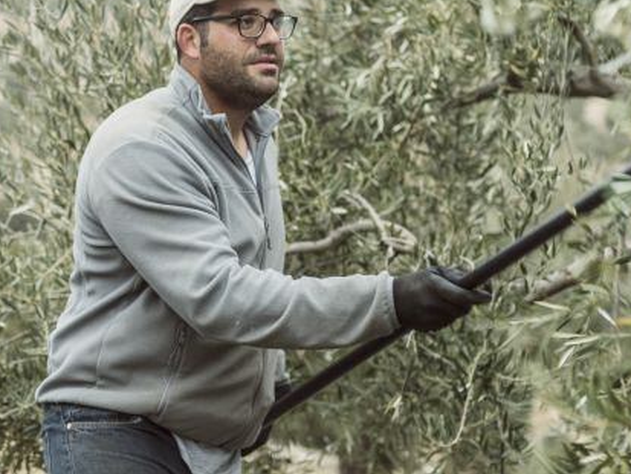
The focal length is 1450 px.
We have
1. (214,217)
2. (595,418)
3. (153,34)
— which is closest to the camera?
(595,418)

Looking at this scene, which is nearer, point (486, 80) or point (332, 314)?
point (332, 314)

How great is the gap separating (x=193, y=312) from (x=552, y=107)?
6.50 ft

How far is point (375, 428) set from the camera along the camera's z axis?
5.48 meters

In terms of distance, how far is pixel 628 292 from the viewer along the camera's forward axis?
2877 mm

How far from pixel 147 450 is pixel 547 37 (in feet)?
6.36

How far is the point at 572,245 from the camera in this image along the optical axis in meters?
3.82

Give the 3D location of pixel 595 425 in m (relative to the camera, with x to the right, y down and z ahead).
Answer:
(0.55, 0.38, 2.95)

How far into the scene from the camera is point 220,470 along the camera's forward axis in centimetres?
370

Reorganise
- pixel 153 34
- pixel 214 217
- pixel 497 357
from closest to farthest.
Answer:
pixel 214 217 < pixel 497 357 < pixel 153 34

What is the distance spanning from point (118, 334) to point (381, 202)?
1887 millimetres

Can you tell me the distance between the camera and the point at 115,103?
17.9 ft

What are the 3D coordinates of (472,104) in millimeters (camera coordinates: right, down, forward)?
(559, -473, 5323)

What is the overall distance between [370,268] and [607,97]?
1004mm

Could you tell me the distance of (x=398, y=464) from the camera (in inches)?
217

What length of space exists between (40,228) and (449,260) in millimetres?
1627

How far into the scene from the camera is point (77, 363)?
3488mm

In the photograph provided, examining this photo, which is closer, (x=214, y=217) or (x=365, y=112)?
(x=214, y=217)

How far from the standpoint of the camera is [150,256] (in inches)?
130

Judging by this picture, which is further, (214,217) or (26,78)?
(26,78)

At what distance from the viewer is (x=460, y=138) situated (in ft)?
17.6

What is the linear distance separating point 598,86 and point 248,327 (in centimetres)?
214

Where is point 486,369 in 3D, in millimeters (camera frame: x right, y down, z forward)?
(538, 420, 4660)
